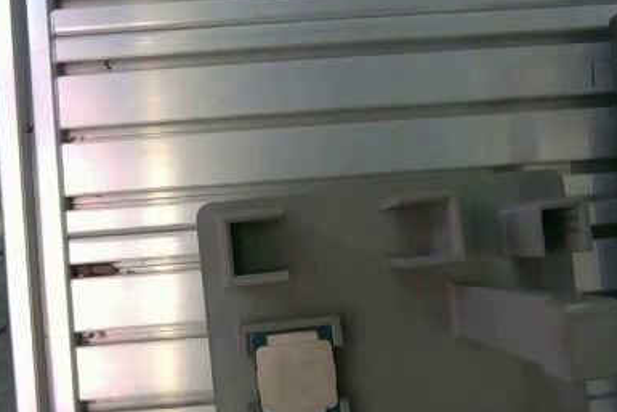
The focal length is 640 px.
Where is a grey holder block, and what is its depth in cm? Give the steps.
Pixel: (542, 226)
Edge pixels: (504, 234), (588, 222)
Size in pixels = √((588 - 504)² + (234 - 222)²) = 85 px
True size ≈ 4.5 cm
Distance from the camera = focal length · true size / size in pixels = 640 · 4.5 / 85 = 33.9 cm
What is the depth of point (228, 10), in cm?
37.5
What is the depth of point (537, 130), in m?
0.38
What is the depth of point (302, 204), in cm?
36.7
